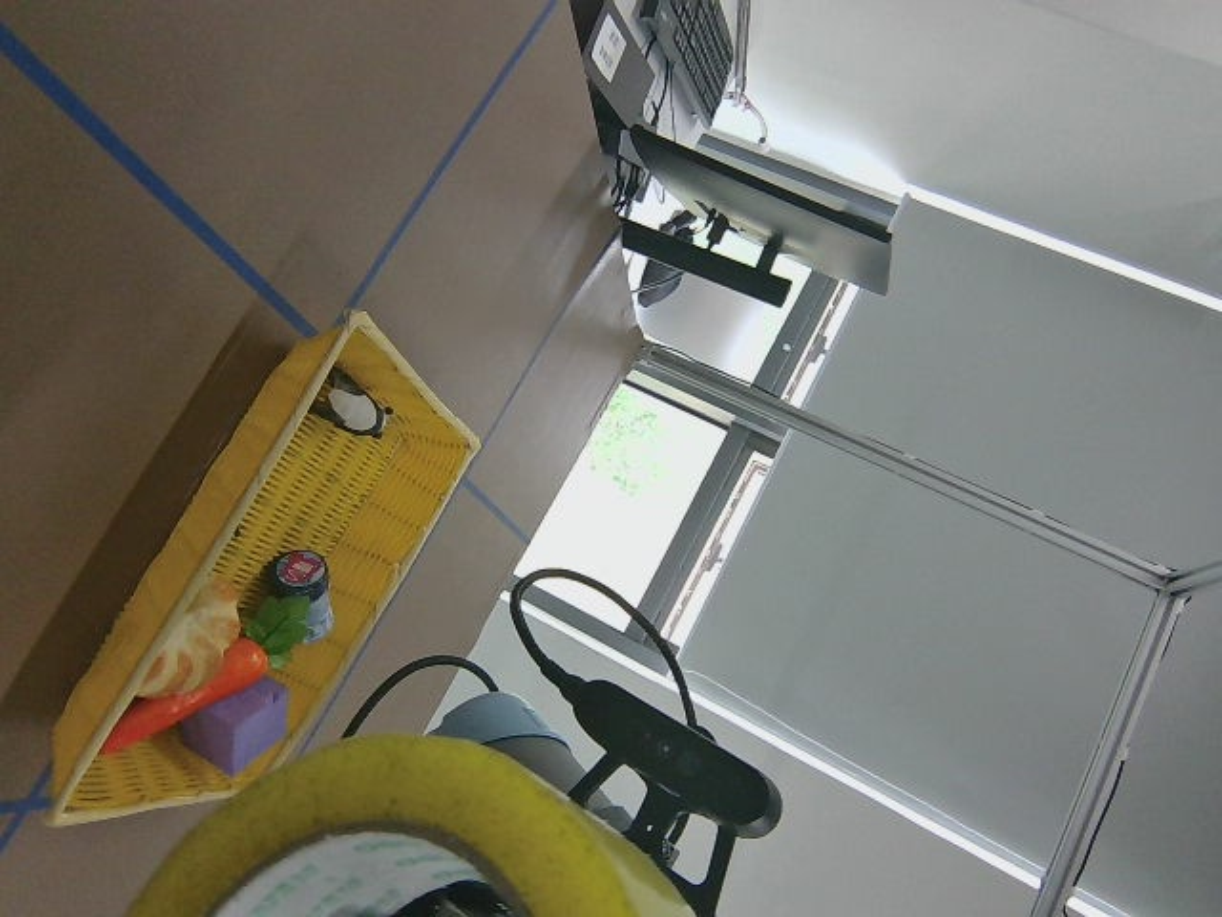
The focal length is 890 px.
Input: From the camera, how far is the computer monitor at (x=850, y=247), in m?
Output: 1.053
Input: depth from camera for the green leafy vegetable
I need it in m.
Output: 0.758
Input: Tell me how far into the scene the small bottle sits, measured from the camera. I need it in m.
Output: 0.766
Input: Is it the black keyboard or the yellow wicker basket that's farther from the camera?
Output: black keyboard
